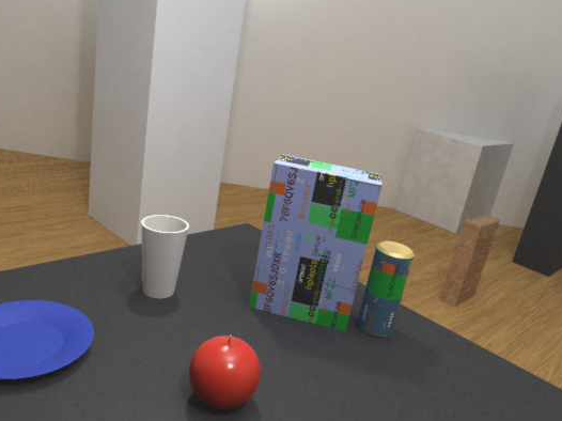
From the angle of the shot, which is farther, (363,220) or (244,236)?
(244,236)

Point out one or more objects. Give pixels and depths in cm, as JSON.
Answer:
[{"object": "box", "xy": [314, 240], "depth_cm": 71.2}, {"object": "cup", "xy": [161, 253], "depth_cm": 70.8}, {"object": "plate", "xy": [18, 339], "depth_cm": 58.9}, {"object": "can", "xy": [385, 289], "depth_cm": 71.9}]

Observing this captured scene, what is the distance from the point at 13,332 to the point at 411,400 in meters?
0.489

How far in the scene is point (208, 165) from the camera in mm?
2386

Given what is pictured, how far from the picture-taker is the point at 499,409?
639 millimetres

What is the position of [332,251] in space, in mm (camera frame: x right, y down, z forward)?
(72, 57, 712)

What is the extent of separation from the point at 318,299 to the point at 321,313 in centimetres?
2.2

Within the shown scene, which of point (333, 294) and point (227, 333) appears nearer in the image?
point (227, 333)

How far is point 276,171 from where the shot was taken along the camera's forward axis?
2.272 ft

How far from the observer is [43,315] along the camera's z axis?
634mm

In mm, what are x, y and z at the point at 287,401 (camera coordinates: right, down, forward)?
(8, 218, 581)

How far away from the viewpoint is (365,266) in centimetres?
252.8

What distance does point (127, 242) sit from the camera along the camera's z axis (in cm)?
228.9

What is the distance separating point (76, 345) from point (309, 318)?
326 millimetres

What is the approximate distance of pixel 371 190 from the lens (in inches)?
26.69

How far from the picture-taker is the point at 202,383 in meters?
0.520

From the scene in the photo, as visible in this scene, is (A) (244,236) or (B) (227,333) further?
(A) (244,236)

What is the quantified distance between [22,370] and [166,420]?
165 mm
